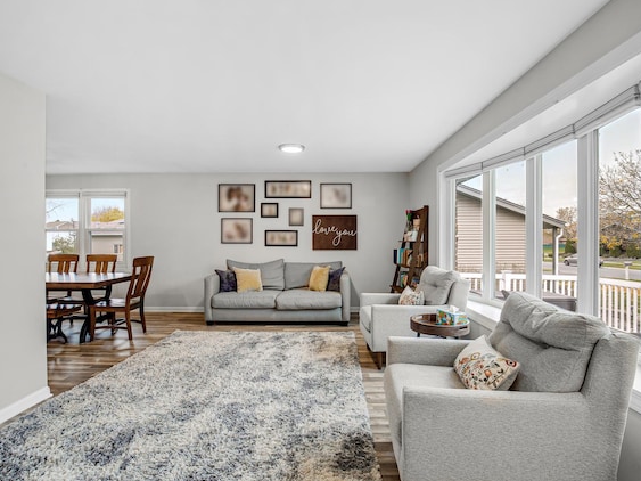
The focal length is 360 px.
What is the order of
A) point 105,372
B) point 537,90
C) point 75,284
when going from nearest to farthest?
point 537,90 → point 105,372 → point 75,284

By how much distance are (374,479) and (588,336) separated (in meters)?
1.21

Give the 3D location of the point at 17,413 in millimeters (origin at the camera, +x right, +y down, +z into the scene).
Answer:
(-2097, 1196, 2537)

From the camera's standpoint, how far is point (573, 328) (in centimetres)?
153

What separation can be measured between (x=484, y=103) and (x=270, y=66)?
1744mm

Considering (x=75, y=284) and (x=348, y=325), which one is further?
(x=348, y=325)

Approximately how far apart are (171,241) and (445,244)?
443 cm

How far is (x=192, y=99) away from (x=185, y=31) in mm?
1011

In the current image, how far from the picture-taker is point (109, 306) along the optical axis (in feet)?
14.8

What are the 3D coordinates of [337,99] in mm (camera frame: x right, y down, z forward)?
(139, -1125, 2871)

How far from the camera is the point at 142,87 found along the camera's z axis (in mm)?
2669

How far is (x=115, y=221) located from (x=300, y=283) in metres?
3.38

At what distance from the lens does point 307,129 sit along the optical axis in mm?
3648

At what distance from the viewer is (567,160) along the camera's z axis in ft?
8.58

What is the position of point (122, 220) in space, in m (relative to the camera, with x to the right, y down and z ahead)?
(-3.39, -0.34, 6.24)

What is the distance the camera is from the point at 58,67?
2.39 meters

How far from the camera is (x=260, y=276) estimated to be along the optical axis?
18.4 feet

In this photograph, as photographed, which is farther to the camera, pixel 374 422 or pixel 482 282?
pixel 482 282

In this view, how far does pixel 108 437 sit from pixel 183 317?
11.7 feet

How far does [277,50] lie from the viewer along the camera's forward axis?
213 cm

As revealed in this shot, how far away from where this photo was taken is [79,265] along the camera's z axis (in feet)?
20.4

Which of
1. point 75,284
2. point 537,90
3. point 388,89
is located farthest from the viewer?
point 75,284

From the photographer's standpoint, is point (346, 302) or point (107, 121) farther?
point (346, 302)
